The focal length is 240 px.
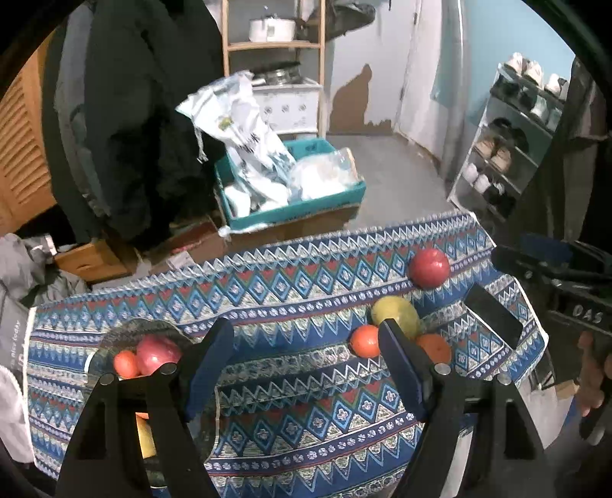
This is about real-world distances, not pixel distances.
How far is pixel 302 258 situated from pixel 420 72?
5.797 ft

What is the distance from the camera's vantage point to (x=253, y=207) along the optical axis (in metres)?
0.55

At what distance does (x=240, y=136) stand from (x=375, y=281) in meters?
0.40

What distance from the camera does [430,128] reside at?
4.473 feet

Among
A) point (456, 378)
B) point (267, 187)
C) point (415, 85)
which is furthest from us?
point (415, 85)

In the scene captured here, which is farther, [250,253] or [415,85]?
[415,85]

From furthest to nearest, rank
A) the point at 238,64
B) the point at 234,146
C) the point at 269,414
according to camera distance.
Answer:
the point at 238,64 → the point at 234,146 → the point at 269,414

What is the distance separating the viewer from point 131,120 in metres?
0.32

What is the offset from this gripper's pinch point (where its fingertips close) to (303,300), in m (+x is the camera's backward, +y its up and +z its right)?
(-0.224, -0.029, 0.000)

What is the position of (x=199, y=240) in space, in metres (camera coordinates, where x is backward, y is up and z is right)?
(-0.733, 0.061, -0.351)

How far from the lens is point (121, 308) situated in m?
0.31

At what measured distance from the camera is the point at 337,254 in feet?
1.30

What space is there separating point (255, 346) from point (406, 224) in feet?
1.16

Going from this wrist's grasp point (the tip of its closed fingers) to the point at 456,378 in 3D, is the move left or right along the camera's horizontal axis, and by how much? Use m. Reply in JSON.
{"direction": "right", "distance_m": 0.055}

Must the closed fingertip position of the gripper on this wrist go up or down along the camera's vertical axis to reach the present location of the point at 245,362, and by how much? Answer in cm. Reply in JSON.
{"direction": "down", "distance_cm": 10.0}

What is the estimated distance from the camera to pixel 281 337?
31.0 centimetres

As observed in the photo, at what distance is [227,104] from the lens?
0.43 m

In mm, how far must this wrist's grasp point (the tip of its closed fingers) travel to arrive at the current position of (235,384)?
201

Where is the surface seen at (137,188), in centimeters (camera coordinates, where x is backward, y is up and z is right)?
(-43.0, 16.3, -39.1)

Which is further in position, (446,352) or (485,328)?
(485,328)

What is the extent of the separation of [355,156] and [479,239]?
111.2cm

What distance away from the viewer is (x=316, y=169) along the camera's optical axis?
1.820 ft

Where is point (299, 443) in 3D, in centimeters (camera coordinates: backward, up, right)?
(-21.8, -22.1, -0.6)

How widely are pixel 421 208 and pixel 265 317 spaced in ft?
3.53

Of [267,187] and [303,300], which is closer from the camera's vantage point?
[303,300]

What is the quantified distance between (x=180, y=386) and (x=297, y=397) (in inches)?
9.40

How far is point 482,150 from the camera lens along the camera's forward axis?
81.2cm
